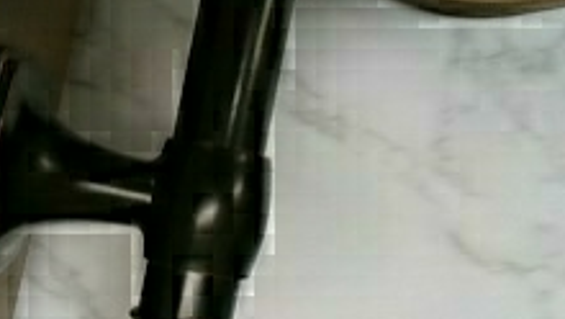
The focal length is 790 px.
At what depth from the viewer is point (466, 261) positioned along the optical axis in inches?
10.32

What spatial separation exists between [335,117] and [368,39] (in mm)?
27

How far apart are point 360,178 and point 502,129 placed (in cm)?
4.8

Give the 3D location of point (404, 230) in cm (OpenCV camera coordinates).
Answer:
(3.8, 2.2, 26.0)

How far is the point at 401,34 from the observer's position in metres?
0.260

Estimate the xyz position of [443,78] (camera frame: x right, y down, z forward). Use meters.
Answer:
(0.051, -0.026, 0.262)

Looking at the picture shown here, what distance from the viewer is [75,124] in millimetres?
252

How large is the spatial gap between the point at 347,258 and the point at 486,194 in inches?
1.92

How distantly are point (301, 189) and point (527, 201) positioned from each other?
0.072 m

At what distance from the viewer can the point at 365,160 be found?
25.9 cm

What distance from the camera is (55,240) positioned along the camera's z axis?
0.251 m

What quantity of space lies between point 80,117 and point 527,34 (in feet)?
0.482

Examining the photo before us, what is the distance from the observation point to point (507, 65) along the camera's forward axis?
0.264m

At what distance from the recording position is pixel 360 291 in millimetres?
259

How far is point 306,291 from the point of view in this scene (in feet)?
0.844

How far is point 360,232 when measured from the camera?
25.9cm

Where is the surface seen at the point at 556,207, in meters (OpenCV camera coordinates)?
(0.086, 0.015, 0.265)
